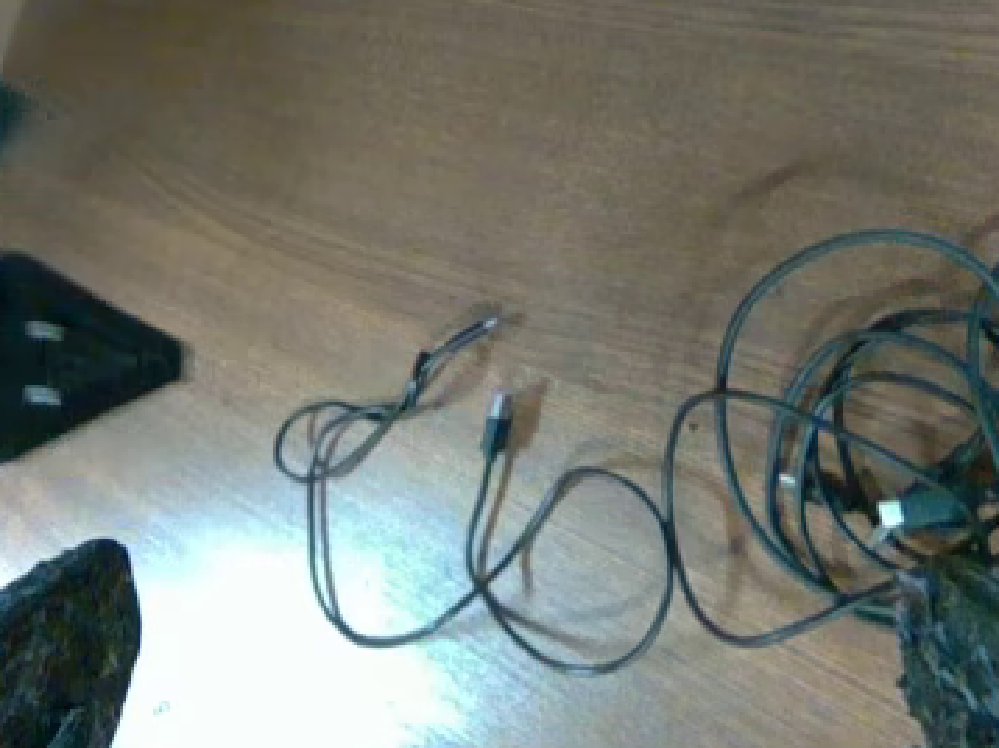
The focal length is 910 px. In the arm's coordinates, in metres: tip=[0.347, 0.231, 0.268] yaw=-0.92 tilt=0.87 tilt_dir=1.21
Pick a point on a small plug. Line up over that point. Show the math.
Small plug: at (498, 428)
Where the gripper would land: (948, 545)
Offset right in the image ≈ -0.191 m
Offset up in the image ≈ 0.051 m
Image right, in the arm's axes = (cos(yaw), sin(yaw)) = (cos(-0.92), sin(-0.92)) = (0.606, -0.796)
Image up, in the arm's axes = (-sin(yaw), cos(yaw)) = (0.796, 0.606)
Move = offset right × image right + offset up × image up = -0.191 × (0.606, -0.796) + 0.051 × (0.796, 0.606) = (-0.075, 0.183) m
Target = tip + move = (0.347, 0.231) + (-0.075, 0.183) = (0.272, 0.414) m
Distance to move = √((-0.075)² + 0.183²) = 0.198 m
Lined up already (within 0.02 m)? 0.198 ≥ 0.02, so no
